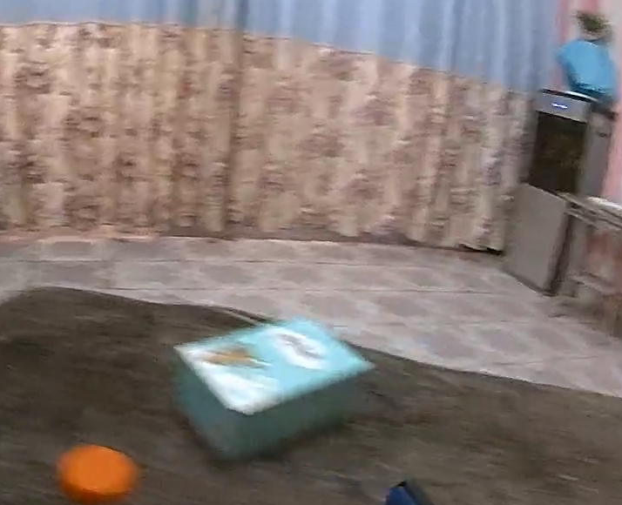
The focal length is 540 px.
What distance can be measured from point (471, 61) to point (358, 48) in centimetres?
65.1

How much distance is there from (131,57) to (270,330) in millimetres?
2016

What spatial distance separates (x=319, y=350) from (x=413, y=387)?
10.2cm

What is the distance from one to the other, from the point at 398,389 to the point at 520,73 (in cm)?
282.1

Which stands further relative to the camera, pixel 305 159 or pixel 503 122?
pixel 503 122

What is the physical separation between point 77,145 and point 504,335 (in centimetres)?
189.8

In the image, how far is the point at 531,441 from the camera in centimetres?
38.2

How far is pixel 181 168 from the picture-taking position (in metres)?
2.303

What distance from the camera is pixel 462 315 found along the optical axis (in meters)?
2.118

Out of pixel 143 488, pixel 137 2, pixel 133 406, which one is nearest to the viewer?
pixel 143 488

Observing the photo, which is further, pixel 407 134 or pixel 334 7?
pixel 407 134

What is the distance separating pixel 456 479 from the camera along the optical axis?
1.101 feet

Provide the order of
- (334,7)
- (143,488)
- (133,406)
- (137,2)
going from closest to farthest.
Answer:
(143,488)
(133,406)
(137,2)
(334,7)

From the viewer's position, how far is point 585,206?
2.338 metres

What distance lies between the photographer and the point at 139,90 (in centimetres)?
212.2

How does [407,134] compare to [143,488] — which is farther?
[407,134]

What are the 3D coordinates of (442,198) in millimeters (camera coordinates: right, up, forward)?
(716, 304, 2857)

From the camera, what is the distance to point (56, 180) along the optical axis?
2.103 meters

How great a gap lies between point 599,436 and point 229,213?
218.4 centimetres

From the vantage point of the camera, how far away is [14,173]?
2014 millimetres

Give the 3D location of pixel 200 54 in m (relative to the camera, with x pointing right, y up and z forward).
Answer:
(-0.428, 0.857, 2.164)

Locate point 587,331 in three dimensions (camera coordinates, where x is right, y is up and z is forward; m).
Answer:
(1.316, -0.304, 2.268)

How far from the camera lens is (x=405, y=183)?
2.768 meters
